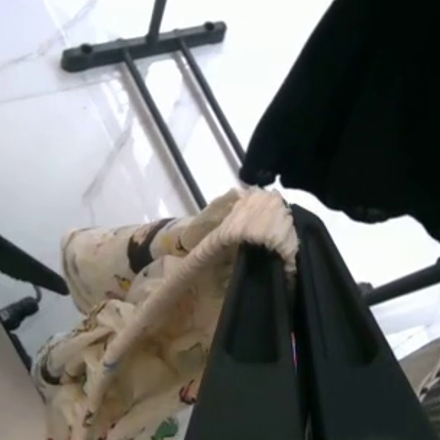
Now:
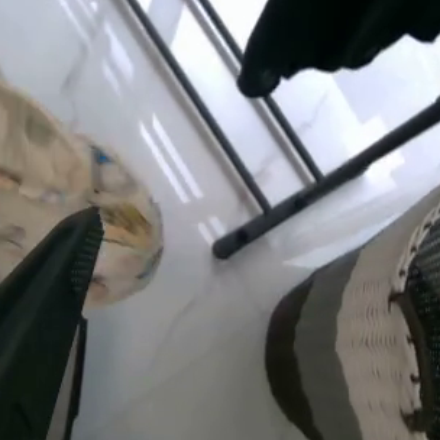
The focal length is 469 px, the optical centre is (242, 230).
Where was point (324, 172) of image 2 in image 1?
hidden
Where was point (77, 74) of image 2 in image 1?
[100, 182]
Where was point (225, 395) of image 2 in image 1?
out of view
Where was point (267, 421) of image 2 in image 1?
out of view
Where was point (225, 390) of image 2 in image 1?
out of view
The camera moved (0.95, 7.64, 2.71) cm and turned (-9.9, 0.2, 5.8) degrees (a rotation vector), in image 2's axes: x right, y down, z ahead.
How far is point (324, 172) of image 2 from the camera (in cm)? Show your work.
In image 1: hidden, so can't triangulate
Depth ≈ 108.5 cm
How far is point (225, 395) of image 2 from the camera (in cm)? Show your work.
In image 1: out of view, so can't triangulate
Depth ≈ 88.7 cm
